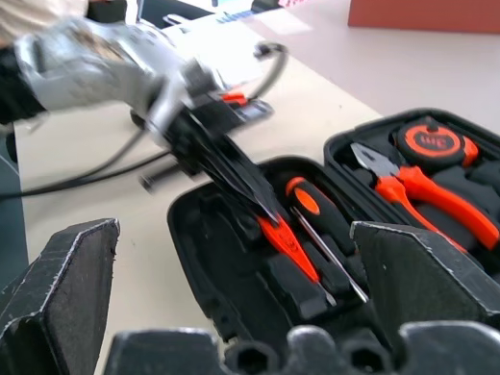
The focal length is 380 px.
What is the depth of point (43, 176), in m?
0.402
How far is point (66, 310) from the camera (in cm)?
6.5
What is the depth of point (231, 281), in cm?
27.4
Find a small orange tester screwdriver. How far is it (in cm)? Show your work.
Position in the image: (287, 245)
Endpoints: (267, 219), (335, 303)
Size in pixels = √((335 - 267)² + (303 - 219)²) = 108 px
Physical size ≈ 7.8 cm
Depth = focal length · physical size / size in pixels = 380 · 7.8 / 108 = 27.4 cm
